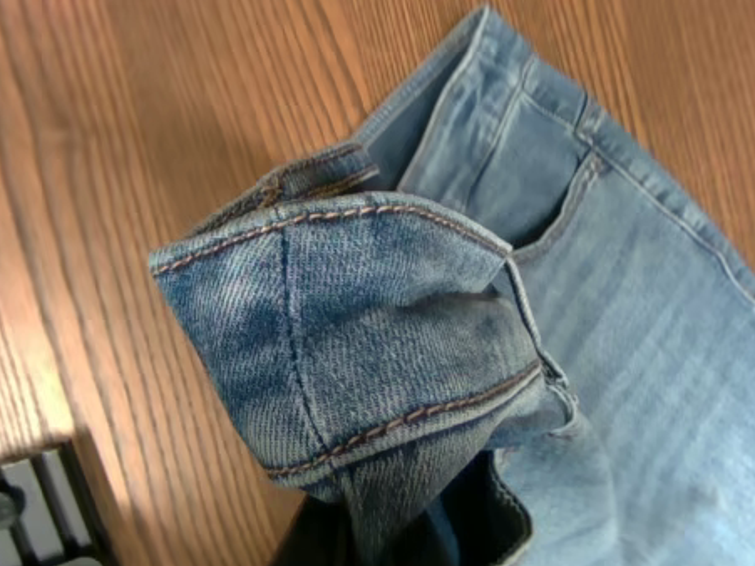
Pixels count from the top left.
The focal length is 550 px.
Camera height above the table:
30.0 centimetres
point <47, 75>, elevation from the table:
0.0 centimetres
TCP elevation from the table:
20.9 centimetres
